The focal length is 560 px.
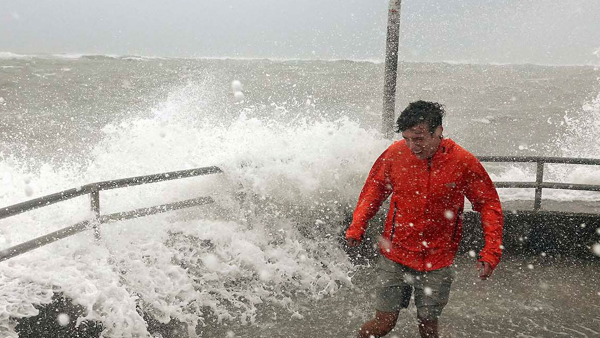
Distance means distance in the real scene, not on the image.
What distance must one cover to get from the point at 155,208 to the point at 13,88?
59128mm

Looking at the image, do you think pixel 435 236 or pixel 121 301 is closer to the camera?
pixel 435 236

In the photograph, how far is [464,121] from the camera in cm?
4213

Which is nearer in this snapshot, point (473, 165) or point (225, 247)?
point (473, 165)

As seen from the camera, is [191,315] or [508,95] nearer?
[191,315]

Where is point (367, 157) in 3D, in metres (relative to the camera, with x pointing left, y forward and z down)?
(-0.92, 7.77, -0.15)

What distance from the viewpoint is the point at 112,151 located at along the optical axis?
39.5 ft

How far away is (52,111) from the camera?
4202 cm

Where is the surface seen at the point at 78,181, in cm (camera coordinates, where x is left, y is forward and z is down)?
(466, 1155, 25)

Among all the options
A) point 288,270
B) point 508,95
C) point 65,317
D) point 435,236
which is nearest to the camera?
point 435,236

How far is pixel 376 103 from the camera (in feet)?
174

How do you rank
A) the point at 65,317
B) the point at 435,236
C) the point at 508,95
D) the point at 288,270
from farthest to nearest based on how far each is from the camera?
the point at 508,95, the point at 288,270, the point at 65,317, the point at 435,236

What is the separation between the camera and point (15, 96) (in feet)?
167

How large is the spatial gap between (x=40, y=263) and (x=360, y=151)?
14.3 feet

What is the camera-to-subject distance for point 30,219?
859 cm

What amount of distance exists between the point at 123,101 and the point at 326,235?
152 feet

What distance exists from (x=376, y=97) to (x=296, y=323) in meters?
54.8

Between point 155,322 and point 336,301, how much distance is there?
175 cm

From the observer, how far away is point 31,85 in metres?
62.9

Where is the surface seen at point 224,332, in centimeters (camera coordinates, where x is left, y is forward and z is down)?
(65, 475, 142)

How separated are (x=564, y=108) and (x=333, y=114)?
22.9 meters

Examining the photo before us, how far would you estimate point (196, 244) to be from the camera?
618cm

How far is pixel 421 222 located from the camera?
3387mm
